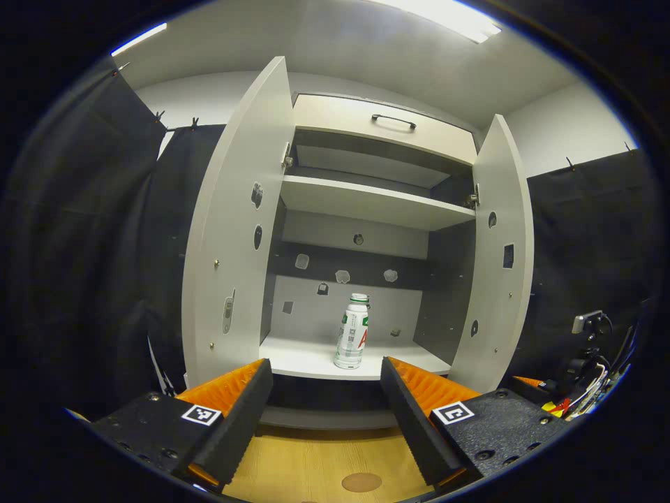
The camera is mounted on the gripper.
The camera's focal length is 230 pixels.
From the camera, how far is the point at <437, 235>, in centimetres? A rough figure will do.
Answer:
~67 cm
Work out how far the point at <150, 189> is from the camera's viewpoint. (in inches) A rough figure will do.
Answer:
~29 in
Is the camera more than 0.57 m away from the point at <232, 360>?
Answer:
no
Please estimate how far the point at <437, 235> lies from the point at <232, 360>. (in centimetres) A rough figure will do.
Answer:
~67 cm
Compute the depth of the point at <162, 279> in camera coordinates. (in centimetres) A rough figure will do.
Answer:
~74 cm
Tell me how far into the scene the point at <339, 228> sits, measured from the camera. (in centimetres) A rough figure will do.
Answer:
~70 cm
